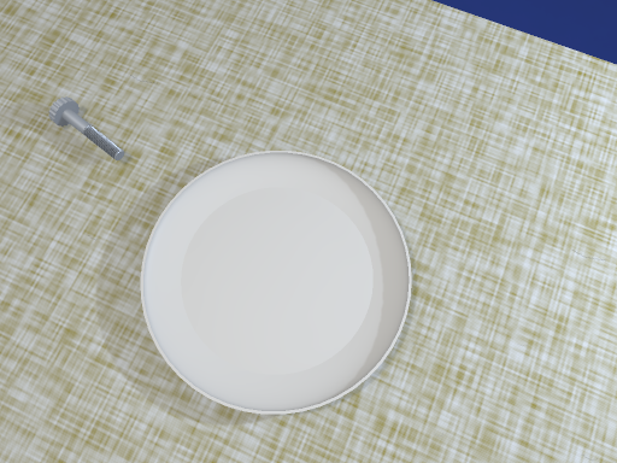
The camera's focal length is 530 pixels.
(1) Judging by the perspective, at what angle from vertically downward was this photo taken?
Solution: roughly 19 deg
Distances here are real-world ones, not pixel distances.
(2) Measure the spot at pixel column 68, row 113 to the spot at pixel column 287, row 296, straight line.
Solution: roughly 7.2 inches
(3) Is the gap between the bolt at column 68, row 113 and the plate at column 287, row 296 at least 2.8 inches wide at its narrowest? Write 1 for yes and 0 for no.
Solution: 0
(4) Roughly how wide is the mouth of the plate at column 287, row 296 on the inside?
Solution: roughly 6.1 inches
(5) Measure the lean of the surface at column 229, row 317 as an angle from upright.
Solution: roughly 90 deg
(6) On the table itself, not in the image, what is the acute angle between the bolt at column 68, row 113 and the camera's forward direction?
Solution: roughly 53 deg
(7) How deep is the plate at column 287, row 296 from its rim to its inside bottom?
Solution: roughly 0.4 inches
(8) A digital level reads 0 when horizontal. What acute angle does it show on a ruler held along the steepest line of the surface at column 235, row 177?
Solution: roughly 21 deg
